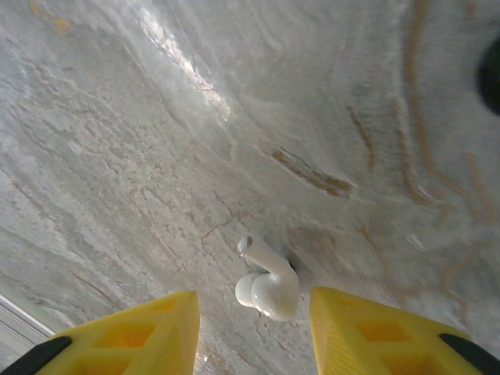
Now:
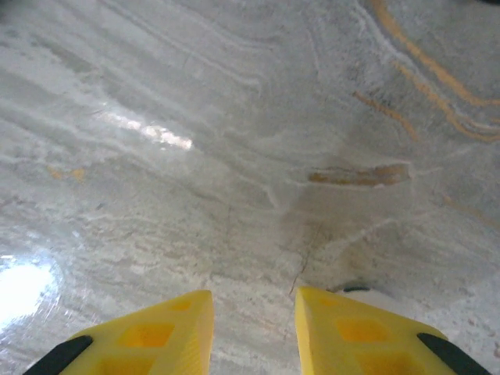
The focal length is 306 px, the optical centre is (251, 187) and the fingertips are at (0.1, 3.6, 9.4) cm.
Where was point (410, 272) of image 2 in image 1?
[306, 268]
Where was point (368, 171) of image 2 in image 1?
[322, 175]
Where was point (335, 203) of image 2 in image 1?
[282, 186]
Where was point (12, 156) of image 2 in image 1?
out of view
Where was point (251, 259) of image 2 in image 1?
[186, 193]
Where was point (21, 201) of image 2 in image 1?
out of view
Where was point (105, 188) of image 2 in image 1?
[83, 55]
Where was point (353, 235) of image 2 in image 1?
[280, 218]
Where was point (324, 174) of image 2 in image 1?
[287, 158]
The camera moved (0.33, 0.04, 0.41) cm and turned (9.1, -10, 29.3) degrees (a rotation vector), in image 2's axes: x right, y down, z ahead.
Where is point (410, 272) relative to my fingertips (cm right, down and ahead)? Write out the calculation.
In image 1: (306, 268)
Lens distortion: small
Without the rotation = (306, 268) rotated by (-9.1, 10, -29.3) degrees = (416, 271)
Disparity in x = 416 − 410 = 6 px, too small to triangulate
Estimated depth ≈ 9.0 cm
Right of the camera = (x − centre x) × depth / focal length = (410 − 251) × 9.0 / 306 = 4.7 cm
Down from the camera = (y − centre y) × depth / focal length = (272 − 187) × 9.0 / 306 = 2.5 cm
Offset = (right, down, depth) − fingertips = (4.7, 2.5, 9.0) − (0.1, 3.6, 9.4) = (4.6, -1.1, -0.4) cm
Between the fingers? maybe
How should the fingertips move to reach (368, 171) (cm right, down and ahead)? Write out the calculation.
In image 1: (322, 175)
Lens distortion: small
Without the rotation = (322, 175) rotated by (-9.1, 10, -29.3) degrees = (375, 173)
Disparity in x = 375 − 368 = 7 px, too small to triangulate
Estimated depth ≈ 7.5 cm
Right of the camera = (x − centre x) × depth / focal length = (368 − 251) × 7.5 / 306 = 2.9 cm
Down from the camera = (y − centre y) × depth / focal length = (171 − 187) × 7.5 / 306 = -0.4 cm
Offset = (right, down, depth) − fingertips = (2.9, -0.4, 7.5) − (0.1, 3.6, 9.4) = (2.8, -4.0, -1.9) cm
Between the fingers? no
